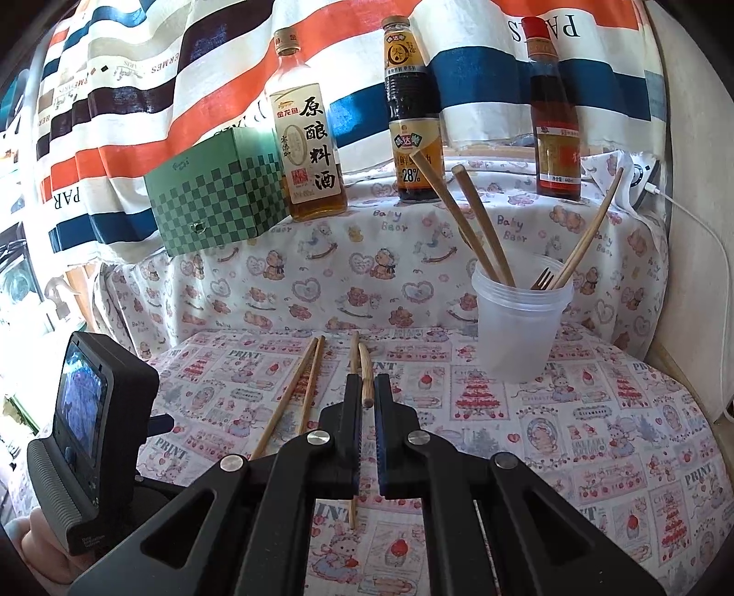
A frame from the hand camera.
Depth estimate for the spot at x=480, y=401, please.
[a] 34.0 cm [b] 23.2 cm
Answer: [b]
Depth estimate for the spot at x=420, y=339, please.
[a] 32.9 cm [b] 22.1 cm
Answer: [a]
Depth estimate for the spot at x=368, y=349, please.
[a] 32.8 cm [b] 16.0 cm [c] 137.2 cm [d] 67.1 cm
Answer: [a]
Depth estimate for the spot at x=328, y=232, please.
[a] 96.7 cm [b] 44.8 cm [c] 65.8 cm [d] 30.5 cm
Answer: [d]
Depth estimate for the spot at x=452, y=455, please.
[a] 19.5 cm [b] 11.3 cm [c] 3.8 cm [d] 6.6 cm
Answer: [d]
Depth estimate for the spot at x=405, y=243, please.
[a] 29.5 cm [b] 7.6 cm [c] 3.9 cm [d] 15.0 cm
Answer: [a]
